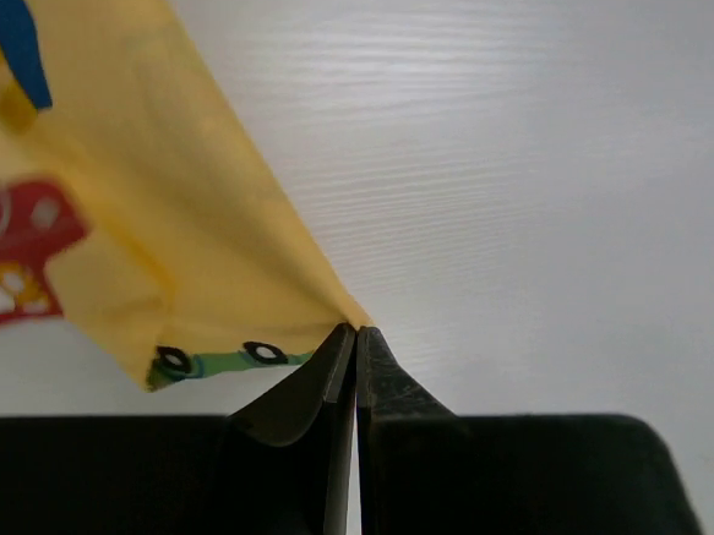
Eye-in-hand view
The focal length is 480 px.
How far apart, point to point, are the yellow placemat at column 164, row 227 and pixel column 349, row 436 (inches)? Return JSON.
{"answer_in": 4.7}

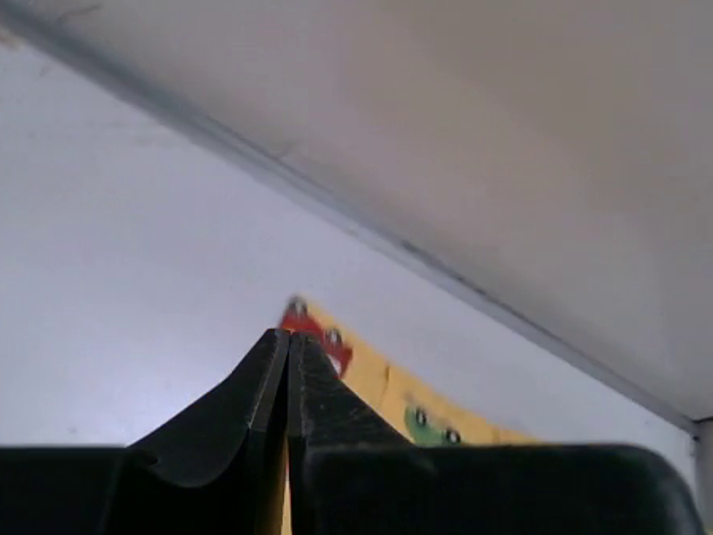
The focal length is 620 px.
How far apart, point to point, are pixel column 450, row 375 and the mat at column 435, row 416 (inches)? Return JSON.
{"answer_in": 2.2}

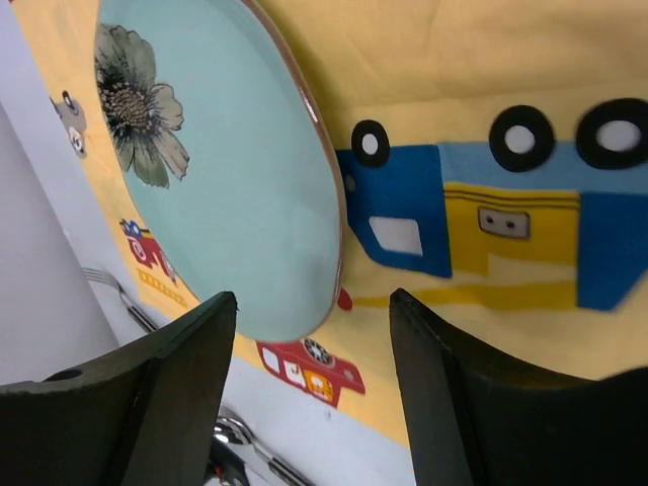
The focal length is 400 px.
How far apart, point to point, are the spoon bowl at column 238, row 435 and pixel column 180, row 142 (inches)? Return JSON.
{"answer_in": 11.9}

